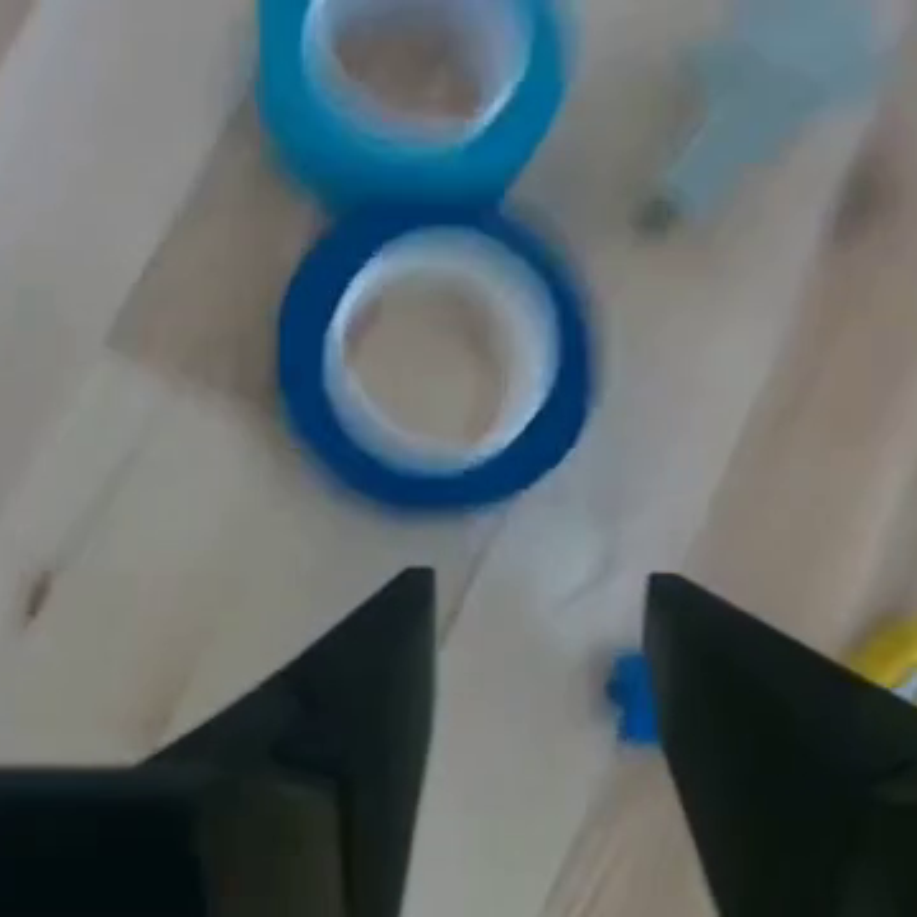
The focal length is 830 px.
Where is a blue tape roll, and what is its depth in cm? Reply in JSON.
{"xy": [388, 475], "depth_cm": 15.4}
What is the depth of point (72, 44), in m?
0.173
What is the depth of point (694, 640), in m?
0.088
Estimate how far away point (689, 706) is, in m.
0.089
